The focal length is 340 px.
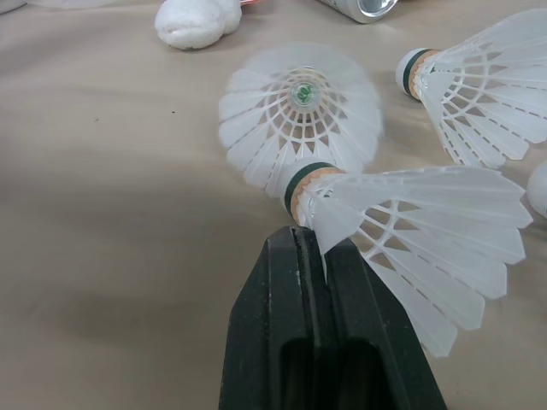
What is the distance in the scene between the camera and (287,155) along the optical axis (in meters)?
0.157

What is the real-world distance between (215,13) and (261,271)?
250 millimetres

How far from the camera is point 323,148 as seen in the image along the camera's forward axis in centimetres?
16.1

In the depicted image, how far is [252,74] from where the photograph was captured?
6.21 inches

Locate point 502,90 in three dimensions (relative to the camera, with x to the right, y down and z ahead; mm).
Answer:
(110, -55, 159)

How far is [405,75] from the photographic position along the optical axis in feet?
0.636

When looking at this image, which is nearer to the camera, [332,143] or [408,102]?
[332,143]

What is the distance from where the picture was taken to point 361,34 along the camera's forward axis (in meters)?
0.273

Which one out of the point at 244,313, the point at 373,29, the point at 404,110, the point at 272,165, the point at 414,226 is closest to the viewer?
the point at 244,313

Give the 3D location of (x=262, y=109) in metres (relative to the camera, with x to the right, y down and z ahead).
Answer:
(-0.005, -0.045, 0.159)

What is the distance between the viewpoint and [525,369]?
0.093 m

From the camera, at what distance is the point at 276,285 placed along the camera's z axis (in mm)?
64

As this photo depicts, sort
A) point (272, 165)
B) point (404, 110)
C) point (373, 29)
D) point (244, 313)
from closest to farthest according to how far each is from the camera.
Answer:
point (244, 313) → point (272, 165) → point (404, 110) → point (373, 29)

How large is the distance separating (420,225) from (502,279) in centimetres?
2.7

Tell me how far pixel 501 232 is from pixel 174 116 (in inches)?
7.01

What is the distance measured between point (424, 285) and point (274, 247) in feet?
0.178

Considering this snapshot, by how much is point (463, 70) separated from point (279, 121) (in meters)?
0.096

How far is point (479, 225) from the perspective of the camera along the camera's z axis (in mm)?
94

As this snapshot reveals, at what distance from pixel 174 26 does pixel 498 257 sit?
25.6 cm

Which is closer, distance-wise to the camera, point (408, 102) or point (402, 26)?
point (408, 102)

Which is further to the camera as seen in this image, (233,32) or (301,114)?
(233,32)

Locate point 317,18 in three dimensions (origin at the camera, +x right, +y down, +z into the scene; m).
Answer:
(0.040, -0.170, 0.303)

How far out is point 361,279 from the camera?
2.58 inches
